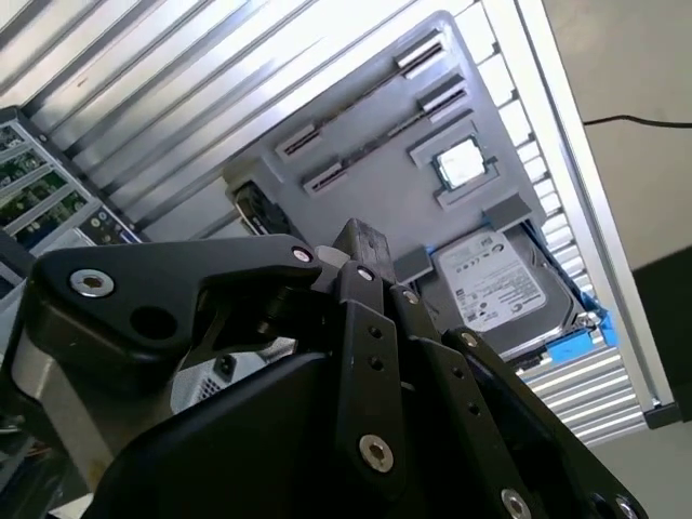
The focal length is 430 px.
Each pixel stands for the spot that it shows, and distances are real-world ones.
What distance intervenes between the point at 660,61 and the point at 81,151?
4.127 feet

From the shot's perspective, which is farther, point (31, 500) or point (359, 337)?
point (31, 500)

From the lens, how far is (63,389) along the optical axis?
0.065 meters

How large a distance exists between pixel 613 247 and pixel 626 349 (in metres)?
0.145

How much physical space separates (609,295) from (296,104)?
36.4cm

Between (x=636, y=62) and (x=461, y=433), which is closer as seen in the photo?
(x=461, y=433)

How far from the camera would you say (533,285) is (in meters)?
0.302

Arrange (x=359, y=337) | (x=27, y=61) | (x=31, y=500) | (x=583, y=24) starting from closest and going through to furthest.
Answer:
(x=359, y=337), (x=27, y=61), (x=31, y=500), (x=583, y=24)

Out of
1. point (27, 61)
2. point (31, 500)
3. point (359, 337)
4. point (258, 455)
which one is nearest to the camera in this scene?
point (258, 455)

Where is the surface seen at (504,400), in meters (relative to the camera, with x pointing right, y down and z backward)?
(0.037, 0.033, -0.100)

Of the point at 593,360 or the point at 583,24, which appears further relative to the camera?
the point at 583,24

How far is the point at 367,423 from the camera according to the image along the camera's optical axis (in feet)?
0.226

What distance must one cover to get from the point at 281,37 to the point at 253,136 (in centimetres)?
7.8

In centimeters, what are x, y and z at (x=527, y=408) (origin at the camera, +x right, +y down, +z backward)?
(4.1, 3.4, -9.6)

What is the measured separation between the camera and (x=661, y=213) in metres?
1.234

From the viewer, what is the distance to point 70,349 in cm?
6.4

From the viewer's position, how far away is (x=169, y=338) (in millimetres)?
67

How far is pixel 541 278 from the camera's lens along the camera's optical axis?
11.91 inches

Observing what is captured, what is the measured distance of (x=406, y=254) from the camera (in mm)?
400

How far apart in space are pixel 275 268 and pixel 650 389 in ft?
1.938

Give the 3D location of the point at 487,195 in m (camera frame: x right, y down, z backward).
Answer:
(0.123, -0.055, -0.370)

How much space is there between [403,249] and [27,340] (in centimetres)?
34.8

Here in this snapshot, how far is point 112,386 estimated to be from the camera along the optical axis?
6.6cm
